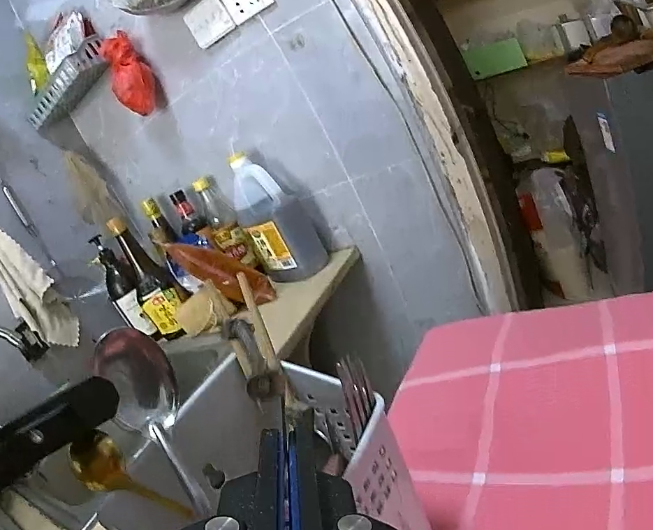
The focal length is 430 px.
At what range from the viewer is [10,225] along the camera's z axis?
2.425 ft

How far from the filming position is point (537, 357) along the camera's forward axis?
32.3 cm

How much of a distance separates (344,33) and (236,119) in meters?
0.27

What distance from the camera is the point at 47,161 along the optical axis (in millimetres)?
843

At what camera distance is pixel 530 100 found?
164.4cm

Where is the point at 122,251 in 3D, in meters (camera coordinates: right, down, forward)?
(-0.428, -0.038, 0.840)

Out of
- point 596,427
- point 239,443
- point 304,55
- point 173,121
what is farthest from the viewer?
point 173,121

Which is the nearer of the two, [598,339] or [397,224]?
[598,339]

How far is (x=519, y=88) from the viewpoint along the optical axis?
1.64 meters

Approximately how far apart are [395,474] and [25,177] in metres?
0.98

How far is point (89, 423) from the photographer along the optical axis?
135 mm

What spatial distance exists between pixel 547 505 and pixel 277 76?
0.71 metres

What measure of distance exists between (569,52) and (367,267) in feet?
4.67

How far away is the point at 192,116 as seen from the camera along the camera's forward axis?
79.8cm

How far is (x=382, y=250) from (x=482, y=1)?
152.7 centimetres

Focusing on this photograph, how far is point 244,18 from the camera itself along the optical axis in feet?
2.14

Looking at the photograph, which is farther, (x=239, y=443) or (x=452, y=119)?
(x=452, y=119)

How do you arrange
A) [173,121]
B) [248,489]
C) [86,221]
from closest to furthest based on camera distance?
[248,489], [173,121], [86,221]

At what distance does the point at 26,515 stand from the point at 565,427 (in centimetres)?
65.3

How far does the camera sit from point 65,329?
0.73 meters

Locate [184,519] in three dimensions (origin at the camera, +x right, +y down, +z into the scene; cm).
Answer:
(-6.3, 11.4, 16.2)

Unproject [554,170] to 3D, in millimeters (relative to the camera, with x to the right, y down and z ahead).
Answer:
(887, -391, 1476)

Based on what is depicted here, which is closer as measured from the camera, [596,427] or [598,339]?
[596,427]
